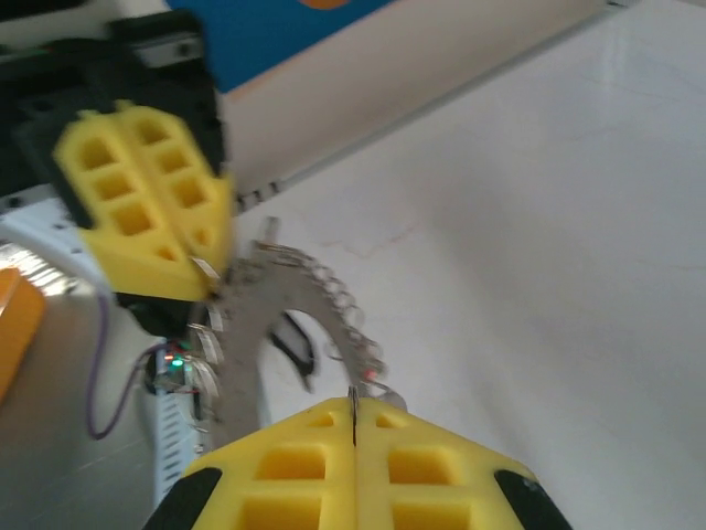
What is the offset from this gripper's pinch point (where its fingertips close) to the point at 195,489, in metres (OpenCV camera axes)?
(-0.023, -0.003, -0.035)

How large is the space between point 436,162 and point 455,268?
0.591ft

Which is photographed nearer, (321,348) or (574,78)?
(321,348)

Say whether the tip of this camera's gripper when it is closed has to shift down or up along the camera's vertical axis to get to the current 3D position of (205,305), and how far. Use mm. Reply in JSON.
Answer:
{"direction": "up", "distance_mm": 20}

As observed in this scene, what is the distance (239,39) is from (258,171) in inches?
8.29

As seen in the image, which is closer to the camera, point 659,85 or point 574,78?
point 659,85

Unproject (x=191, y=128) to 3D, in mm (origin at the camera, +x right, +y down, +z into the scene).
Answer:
(-54, -46, 146)

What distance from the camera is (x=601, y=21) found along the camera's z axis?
0.639m

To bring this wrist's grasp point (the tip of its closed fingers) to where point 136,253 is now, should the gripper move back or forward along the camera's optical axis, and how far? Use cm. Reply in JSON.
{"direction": "forward", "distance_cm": 3.7}

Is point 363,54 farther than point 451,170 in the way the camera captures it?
Yes

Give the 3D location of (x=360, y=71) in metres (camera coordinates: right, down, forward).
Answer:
(0.015, -0.304, 0.678)

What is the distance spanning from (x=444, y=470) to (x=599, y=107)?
58.4 cm

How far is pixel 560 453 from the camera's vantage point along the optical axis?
1.038 feet

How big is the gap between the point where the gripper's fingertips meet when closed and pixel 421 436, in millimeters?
23

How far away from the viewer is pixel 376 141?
64.9cm

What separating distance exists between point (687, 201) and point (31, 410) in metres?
0.782

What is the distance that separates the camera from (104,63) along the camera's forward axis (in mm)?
142

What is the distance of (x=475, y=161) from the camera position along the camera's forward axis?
542 mm

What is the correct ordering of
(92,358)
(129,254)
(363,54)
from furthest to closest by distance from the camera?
(363,54) → (92,358) → (129,254)

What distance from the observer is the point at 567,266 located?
40.8 cm

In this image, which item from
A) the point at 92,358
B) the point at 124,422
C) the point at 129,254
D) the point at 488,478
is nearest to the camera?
the point at 488,478

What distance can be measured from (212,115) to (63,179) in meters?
0.082

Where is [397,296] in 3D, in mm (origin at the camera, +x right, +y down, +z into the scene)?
(49, 33, 458)

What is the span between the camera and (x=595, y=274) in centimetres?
39.3

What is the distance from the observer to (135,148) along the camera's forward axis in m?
0.136

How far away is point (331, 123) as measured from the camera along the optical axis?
0.722 m

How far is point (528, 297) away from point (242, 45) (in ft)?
1.639
